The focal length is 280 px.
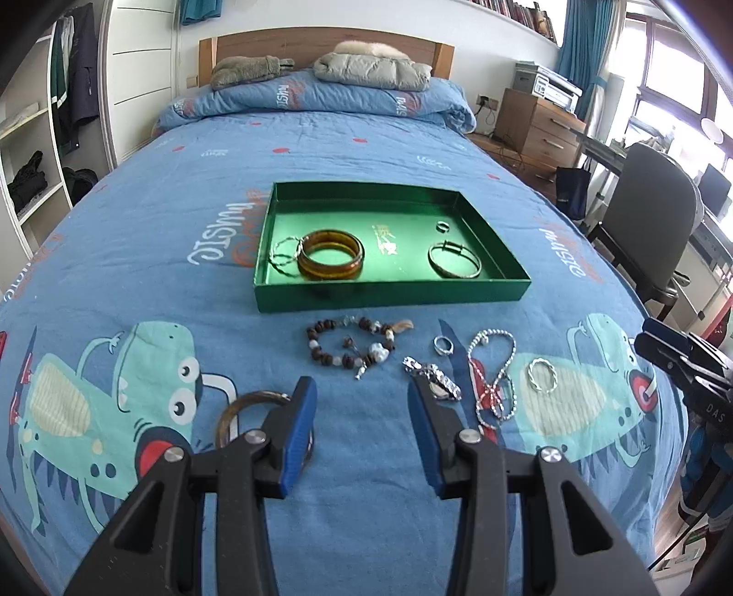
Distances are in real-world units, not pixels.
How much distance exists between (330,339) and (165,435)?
169mm

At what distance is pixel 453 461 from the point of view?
69 millimetres

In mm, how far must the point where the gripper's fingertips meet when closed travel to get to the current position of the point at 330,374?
98

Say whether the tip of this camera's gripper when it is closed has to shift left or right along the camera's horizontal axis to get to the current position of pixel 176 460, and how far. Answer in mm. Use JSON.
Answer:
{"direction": "left", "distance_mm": 53}

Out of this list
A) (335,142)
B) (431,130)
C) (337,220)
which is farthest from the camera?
(431,130)

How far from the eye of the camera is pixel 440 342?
25.3cm

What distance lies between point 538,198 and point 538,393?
25.32 inches

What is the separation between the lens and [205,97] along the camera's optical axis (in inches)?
34.35

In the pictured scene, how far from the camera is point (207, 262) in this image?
28.8cm

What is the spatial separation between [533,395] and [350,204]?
0.347m

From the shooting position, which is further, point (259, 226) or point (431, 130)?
point (431, 130)

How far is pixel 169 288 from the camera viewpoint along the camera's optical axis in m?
0.259

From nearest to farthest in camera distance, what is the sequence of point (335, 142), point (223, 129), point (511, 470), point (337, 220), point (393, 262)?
point (511, 470)
point (393, 262)
point (337, 220)
point (335, 142)
point (223, 129)

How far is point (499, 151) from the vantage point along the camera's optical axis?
134.4 cm

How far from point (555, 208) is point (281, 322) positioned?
747mm

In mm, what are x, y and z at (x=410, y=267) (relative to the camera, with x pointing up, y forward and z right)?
(48, 319, 55)

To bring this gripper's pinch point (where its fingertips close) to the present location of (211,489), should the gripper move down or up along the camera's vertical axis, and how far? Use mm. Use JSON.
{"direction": "down", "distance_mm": 17}

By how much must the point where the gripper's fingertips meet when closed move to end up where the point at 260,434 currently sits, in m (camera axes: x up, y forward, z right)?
(-0.004, -0.054, -0.031)

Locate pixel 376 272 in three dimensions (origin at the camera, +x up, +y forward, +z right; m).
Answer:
(0.040, 0.305, 0.015)

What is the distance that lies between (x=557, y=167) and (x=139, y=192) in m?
2.095

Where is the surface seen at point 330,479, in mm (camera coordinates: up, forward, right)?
(-120, 171, -23)

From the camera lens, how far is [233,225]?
0.340m

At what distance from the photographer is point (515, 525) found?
150mm

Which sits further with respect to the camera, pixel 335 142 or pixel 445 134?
pixel 445 134

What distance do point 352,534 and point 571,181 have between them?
1.955 m

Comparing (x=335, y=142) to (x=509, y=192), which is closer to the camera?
(x=509, y=192)

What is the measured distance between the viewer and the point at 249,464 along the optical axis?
0.063 metres
